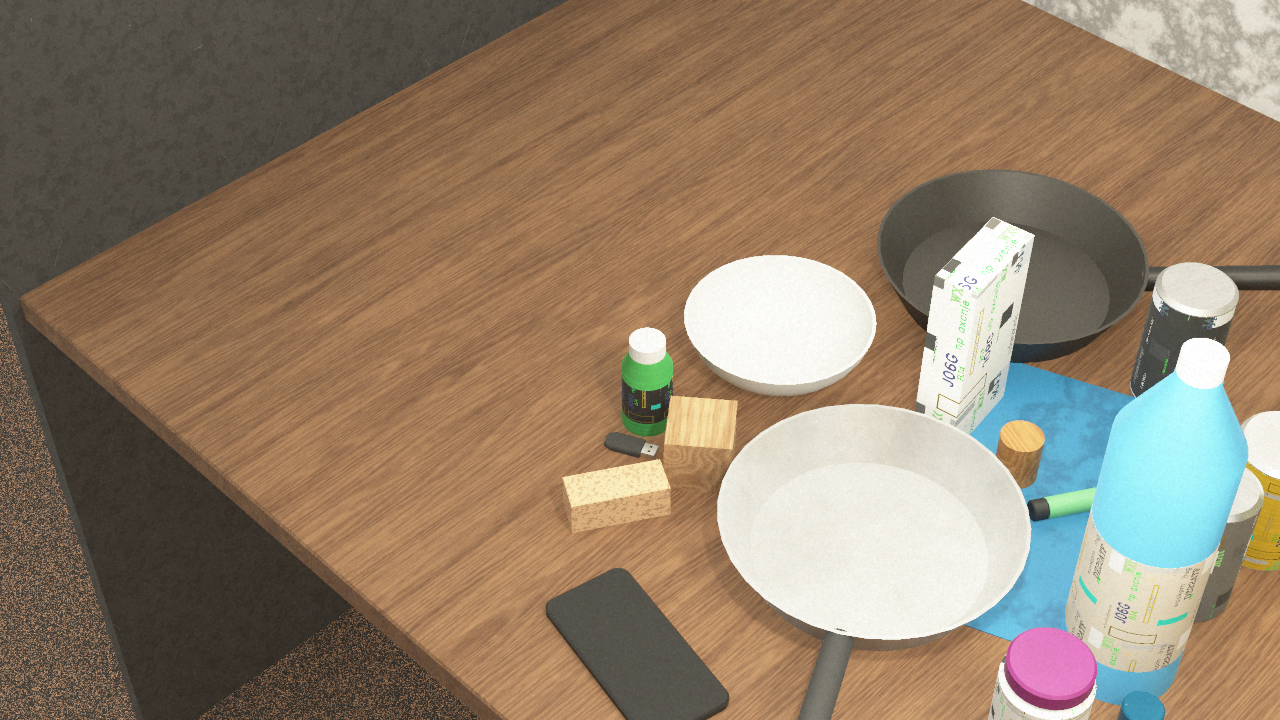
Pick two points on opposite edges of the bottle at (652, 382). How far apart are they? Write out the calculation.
Actual size ~ 4.2 cm
Edge pixels: (621, 382), (672, 382)
Size in pixels = 672 - 621 = 51 px
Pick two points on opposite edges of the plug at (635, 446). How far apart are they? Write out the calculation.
Actual size ~ 4.4 cm
Edge pixels: (605, 439), (656, 452)
Size in pixels = sqrt((656 - 605)**2 + (452 - 439)**2) = 53 px
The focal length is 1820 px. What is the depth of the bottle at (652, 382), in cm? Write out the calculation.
Depth = focal length * actual size / size in pixels = 1820 * 4.2 / 51 = 149.9 cm
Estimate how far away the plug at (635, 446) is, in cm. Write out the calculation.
Depth = focal length * actual size / size in pixels = 1820 * 4.4 / 53 = 151.1 cm
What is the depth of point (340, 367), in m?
1.586
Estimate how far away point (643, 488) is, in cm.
143.9
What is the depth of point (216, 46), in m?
1.674
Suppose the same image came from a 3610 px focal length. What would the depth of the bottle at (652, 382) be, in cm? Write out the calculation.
Depth = focal length * actual size / size in pixels = 3610 * 4.2 / 51 = 297.3 cm
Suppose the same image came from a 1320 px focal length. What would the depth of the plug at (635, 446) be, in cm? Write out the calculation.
Depth = focal length * actual size / size in pixels = 1320 * 4.4 / 53 = 109.6 cm
